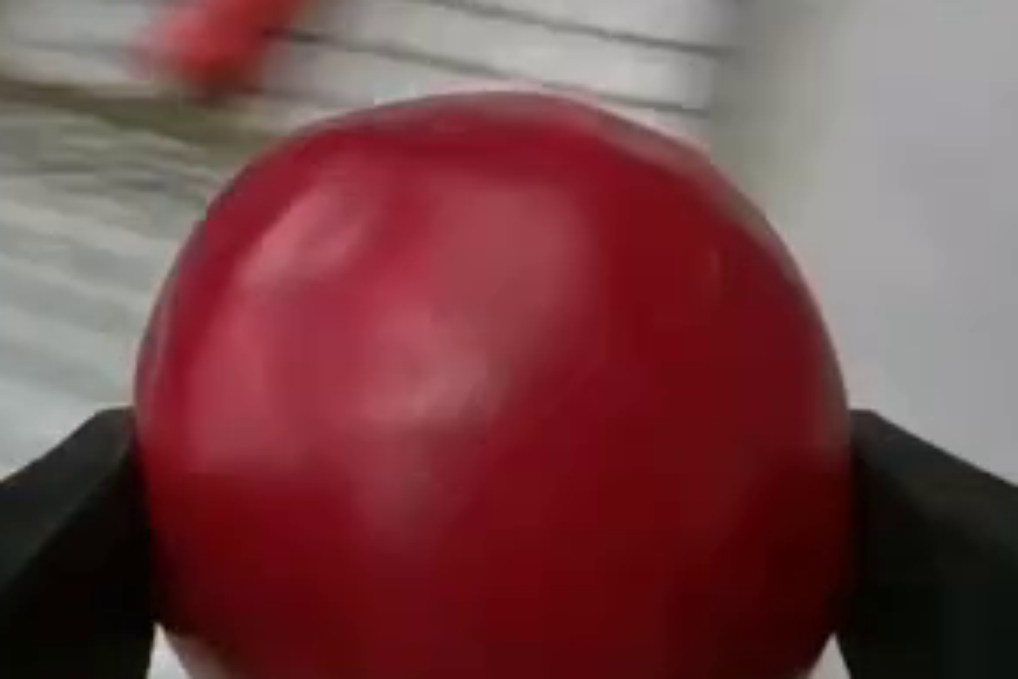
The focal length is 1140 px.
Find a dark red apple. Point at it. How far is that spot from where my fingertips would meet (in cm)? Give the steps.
Where the fingertips would meet: at (490, 472), depth ≈ 11.0 cm
Dark red apple: at (495, 421), depth ≈ 7.3 cm
Forward = object depth - fingertip depth = 7.3 - 11.0 = -3.7 cm
Right of the fingertips ≈ -0.3 cm
Down from the fingertips ≈ -1.0 cm
Total distance = √(forward² + right² + down²) = √((-3.7)² + (-0.3)² + (-1.0)²) = 3.8 cm
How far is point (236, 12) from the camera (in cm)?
36.9
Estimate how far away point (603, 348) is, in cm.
7.5
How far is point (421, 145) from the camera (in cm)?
8.5
